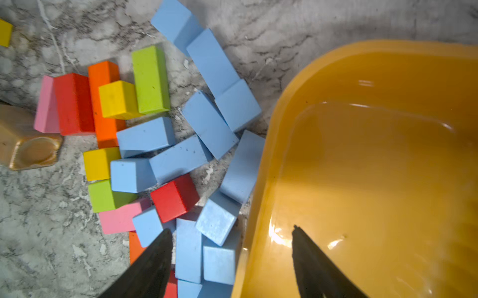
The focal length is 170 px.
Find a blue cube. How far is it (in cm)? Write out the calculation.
Location: (217, 219)
Edge pixels: (202, 209), (232, 225)
Apparent span = sqrt((232 - 202)**2 + (225 - 209)**2) = 34 px
Real span ~ 3.0 cm
Depth = focal length * real span / apparent span = 170 * 3.0 / 34 = 15.0 cm
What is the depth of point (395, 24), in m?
0.135
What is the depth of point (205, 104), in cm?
16.2
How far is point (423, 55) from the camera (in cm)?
8.2
